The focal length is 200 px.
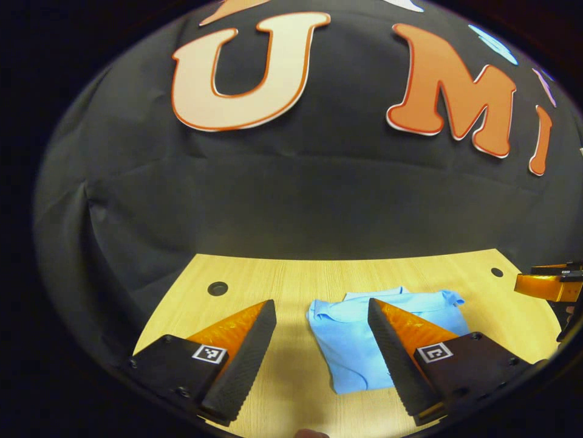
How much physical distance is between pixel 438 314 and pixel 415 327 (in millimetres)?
356

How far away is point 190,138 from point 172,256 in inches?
15.56

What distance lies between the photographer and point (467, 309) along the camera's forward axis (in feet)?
0.901

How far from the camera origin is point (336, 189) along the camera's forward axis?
1.253 ft

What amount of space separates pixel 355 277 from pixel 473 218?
0.403 metres

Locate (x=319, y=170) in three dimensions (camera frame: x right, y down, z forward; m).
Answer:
(0.052, -0.106, 0.361)

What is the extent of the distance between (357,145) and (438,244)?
41.6cm

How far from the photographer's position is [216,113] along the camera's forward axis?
0.303m

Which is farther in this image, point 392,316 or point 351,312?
point 351,312

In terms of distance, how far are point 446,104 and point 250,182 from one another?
0.449 metres

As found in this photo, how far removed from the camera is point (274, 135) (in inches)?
12.97

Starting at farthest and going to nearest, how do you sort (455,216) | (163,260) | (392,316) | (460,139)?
1. (163,260)
2. (455,216)
3. (460,139)
4. (392,316)

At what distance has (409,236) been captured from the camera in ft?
1.438

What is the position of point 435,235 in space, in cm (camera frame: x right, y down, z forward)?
(39.4, 4.9, 42.6)

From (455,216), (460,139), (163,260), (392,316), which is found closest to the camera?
(392,316)

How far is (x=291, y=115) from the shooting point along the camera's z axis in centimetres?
30.2

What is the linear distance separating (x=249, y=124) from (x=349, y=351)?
1.632ft

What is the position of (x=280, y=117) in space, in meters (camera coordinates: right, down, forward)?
(-0.026, -0.205, 0.306)

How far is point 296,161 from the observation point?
1.165ft

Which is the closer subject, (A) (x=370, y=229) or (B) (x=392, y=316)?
(B) (x=392, y=316)

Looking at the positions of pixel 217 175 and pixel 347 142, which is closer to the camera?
pixel 347 142

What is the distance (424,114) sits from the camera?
0.828 feet

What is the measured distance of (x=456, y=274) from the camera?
40.3 cm
